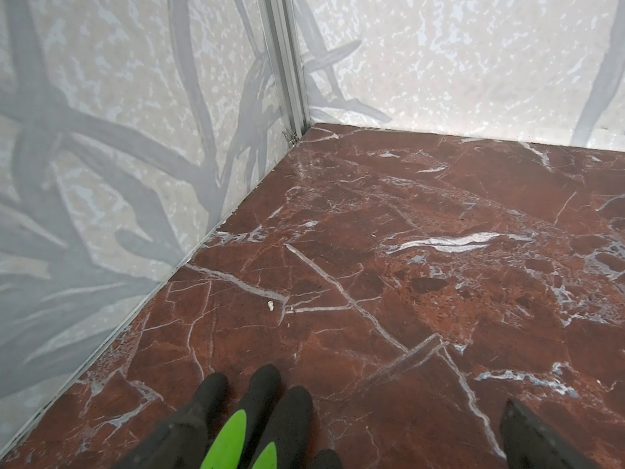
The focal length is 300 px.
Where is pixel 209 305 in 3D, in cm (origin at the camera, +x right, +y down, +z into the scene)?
(-7.8, 5.2, 24.6)

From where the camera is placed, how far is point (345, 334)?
0.671 feet

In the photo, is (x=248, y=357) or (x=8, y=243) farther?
(x=8, y=243)

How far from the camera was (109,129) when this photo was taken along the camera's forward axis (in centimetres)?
28.1

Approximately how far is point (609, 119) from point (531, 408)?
1.163 ft

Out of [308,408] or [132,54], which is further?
[132,54]

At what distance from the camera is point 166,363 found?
0.216 m

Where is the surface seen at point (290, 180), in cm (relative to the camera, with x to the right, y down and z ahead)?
(-2.3, -5.7, 35.5)

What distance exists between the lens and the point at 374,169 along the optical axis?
1.130 ft

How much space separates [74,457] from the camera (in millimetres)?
185

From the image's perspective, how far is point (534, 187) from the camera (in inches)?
10.87

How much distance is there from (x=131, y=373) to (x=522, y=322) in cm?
26.6

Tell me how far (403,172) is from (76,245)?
30.8cm

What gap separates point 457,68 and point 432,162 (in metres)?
0.125

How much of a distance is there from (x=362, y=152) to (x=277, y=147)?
164mm

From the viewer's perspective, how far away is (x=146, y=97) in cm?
30.4

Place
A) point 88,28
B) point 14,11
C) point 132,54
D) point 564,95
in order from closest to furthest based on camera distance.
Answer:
point 14,11
point 88,28
point 132,54
point 564,95

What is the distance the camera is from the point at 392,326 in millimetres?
202

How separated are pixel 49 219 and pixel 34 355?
98 millimetres

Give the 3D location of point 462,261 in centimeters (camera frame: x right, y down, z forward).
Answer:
(12.3, 2.1, 23.0)

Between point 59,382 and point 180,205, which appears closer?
point 59,382

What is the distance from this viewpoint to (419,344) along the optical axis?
0.620 feet

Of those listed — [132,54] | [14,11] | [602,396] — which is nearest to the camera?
[602,396]
